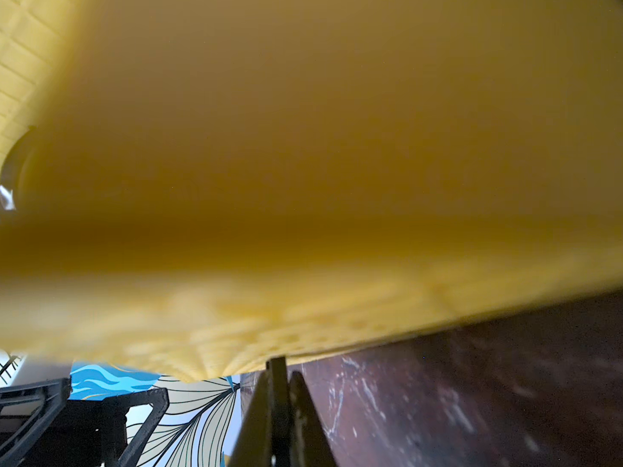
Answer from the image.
Need depth of the point at 496,410 from the camera. Tell me briefly. Answer: Looks like 65 mm.
For the point at 32,405 and the point at 472,459, which is farther from the camera? Tell me briefly. Answer: I'd go with the point at 32,405.
Need the closer of the point at 468,328 and the point at 388,451 to the camera. Tell me briefly. Answer: Closer: the point at 468,328
